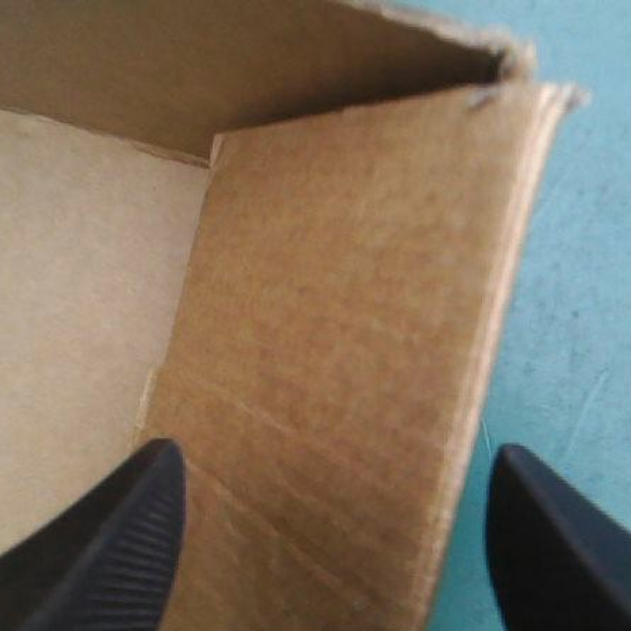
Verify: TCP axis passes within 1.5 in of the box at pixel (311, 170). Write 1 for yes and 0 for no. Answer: 0
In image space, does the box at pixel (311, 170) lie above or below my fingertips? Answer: above
